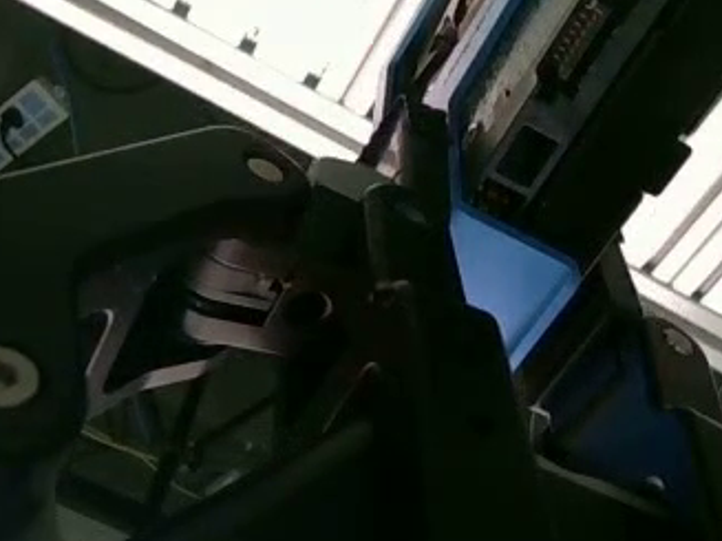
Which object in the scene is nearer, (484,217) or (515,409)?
(515,409)

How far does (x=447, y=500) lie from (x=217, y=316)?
4.6 cm

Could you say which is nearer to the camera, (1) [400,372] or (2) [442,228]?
(1) [400,372]

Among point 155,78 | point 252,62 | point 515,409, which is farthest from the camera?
point 155,78

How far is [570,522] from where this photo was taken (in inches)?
3.29

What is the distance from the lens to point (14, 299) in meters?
0.076

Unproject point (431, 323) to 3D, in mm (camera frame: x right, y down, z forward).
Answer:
(7, 6, 92)

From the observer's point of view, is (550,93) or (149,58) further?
(149,58)

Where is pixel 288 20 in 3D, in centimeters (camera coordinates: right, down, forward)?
(-3.9, -13.7, 48.5)

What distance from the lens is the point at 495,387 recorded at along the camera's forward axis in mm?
87

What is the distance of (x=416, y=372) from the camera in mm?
84

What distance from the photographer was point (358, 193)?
11.8 centimetres

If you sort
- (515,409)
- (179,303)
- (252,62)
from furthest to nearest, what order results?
1. (252,62)
2. (179,303)
3. (515,409)

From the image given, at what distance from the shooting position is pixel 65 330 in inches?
2.98

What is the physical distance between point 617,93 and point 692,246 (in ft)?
1.483

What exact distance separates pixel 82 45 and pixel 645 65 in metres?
1.374

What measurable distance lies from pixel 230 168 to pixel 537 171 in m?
0.045

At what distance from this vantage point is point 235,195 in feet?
0.336

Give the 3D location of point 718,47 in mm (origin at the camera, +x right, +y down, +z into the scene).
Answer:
(47, -30, 112)

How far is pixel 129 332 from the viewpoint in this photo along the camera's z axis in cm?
10.1

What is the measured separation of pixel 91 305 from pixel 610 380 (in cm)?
6.9

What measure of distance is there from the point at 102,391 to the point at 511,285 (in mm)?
57

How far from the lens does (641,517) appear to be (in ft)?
0.287
